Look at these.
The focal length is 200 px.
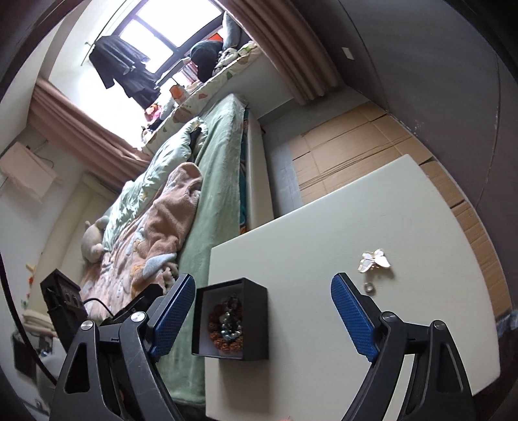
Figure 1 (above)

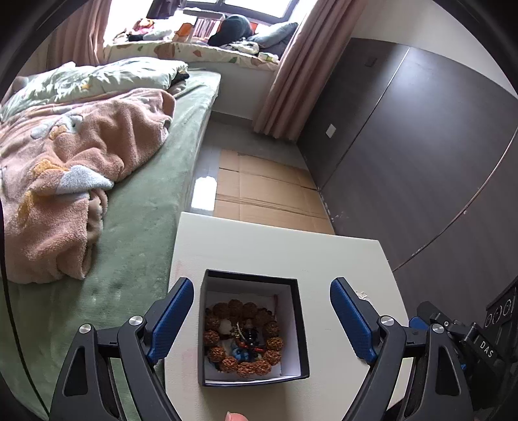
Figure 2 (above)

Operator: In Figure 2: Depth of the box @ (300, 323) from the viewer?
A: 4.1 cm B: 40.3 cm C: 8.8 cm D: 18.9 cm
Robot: D
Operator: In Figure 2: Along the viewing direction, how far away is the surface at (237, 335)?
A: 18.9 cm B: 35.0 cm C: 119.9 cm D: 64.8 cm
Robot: A
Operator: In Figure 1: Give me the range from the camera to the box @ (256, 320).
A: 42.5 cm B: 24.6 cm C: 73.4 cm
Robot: B
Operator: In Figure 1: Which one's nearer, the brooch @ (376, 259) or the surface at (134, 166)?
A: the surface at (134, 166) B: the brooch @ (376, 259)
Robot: B
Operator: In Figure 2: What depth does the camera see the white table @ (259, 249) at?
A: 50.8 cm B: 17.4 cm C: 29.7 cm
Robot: C
